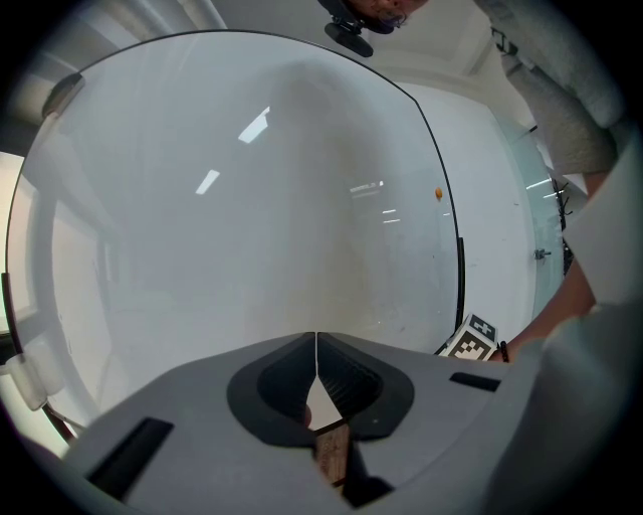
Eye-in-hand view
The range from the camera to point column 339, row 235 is 0.190 m.
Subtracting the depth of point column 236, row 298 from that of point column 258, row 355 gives -0.074 m.
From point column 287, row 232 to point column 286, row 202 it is 0.035 m.
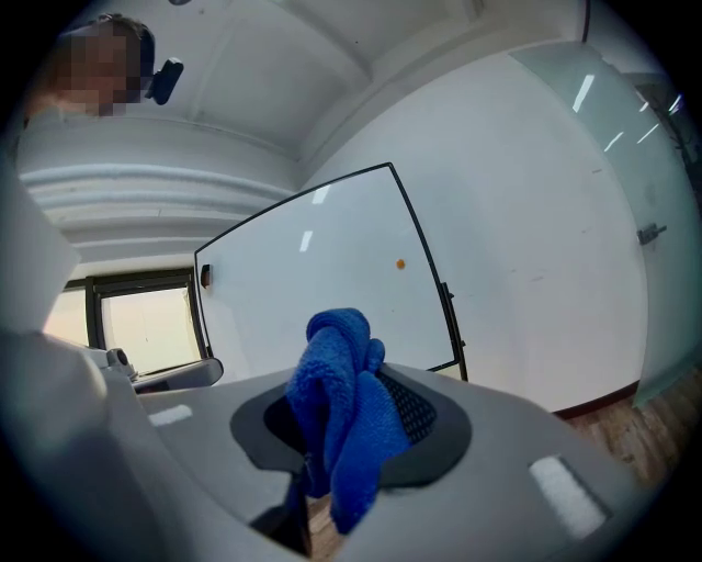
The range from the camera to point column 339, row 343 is 0.081 m.
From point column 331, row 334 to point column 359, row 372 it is 0.025 m.
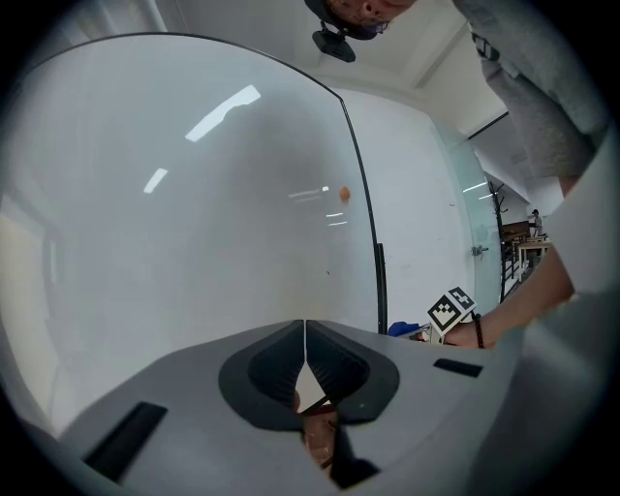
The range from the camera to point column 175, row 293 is 0.125 m.
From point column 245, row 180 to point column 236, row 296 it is 0.158 m.
